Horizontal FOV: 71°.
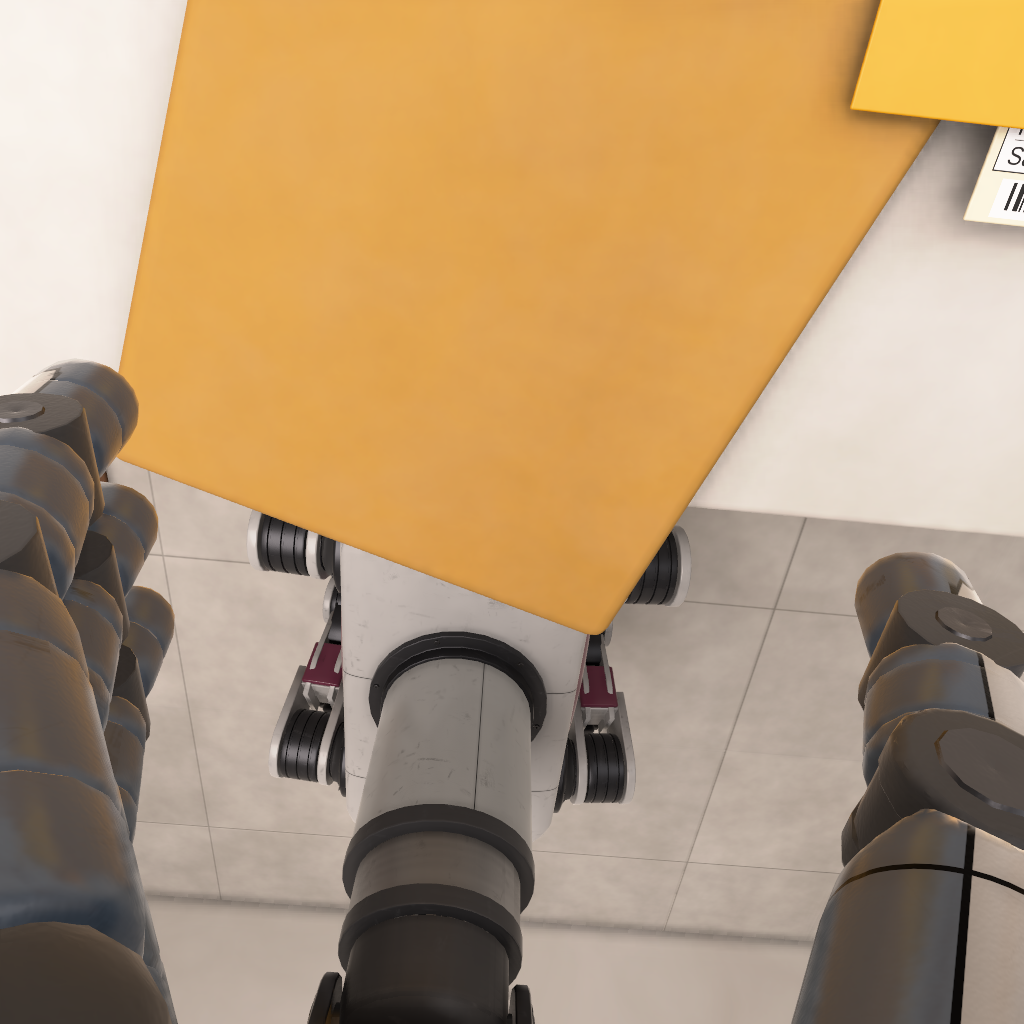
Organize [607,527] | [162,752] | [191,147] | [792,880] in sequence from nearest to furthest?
[191,147] → [607,527] → [162,752] → [792,880]

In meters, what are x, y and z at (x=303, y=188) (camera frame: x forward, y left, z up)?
(0.348, 0.102, 0.159)

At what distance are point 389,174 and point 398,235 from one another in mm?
28

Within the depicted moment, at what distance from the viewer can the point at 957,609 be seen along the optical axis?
0.12 metres

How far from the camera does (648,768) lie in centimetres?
163.8

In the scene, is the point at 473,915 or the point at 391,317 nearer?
the point at 391,317

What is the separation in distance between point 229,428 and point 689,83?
0.979ft

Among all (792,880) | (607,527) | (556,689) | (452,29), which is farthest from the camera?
(792,880)

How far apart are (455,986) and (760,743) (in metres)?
1.28

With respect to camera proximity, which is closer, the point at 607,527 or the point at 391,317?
the point at 391,317

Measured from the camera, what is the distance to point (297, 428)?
1.346 ft

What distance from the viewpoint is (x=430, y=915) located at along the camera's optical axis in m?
0.52

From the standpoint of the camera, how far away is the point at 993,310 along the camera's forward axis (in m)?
0.40

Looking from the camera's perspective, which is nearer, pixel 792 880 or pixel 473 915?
pixel 473 915

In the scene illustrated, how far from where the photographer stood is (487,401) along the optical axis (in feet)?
1.31

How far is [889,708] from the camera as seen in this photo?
0.10 metres

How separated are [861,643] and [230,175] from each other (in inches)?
57.54

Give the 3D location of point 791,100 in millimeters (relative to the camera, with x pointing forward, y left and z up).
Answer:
(328, -129, 190)

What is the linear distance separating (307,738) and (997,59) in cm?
92.3

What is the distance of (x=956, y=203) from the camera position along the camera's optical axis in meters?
0.37

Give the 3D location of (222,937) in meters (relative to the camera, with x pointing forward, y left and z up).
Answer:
(1.820, 0.742, -1.090)

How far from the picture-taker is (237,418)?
0.41 m

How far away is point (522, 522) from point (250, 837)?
1.70 meters
